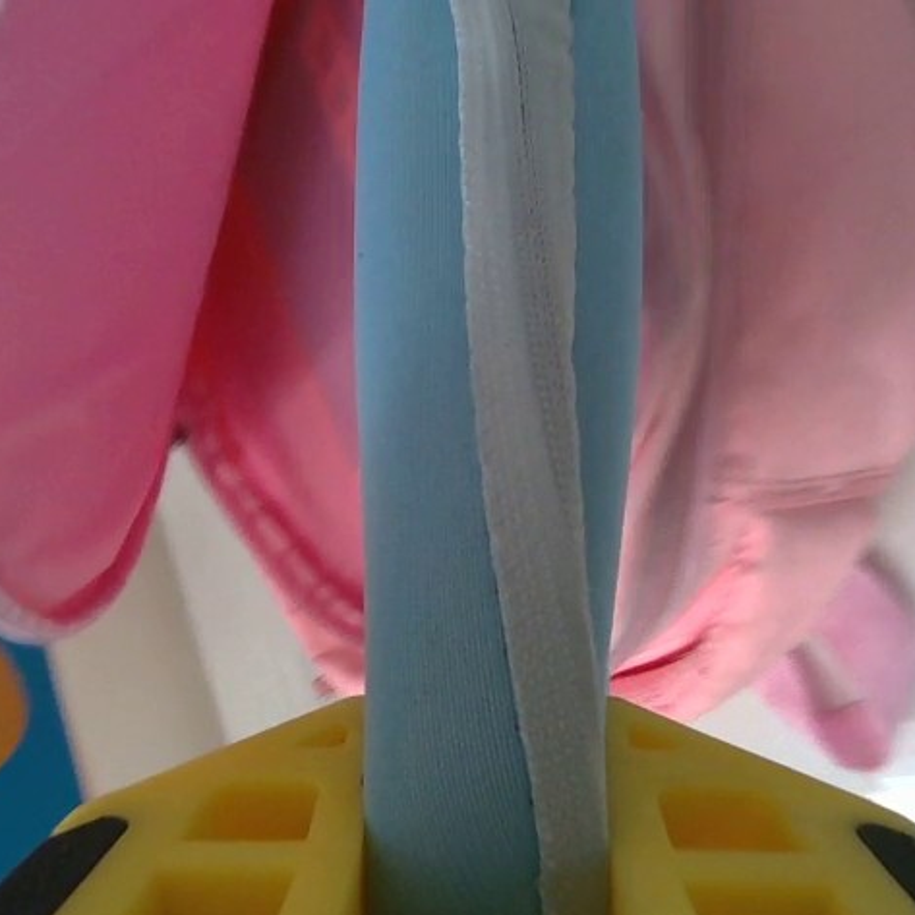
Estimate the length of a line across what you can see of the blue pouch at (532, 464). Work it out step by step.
True size: about 2.5 cm
Endpoints: (362, 464), (625, 464)
Size in pixels = 625 - 362 = 263 px
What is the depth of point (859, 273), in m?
0.203
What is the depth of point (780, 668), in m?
0.260
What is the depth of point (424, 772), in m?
0.062
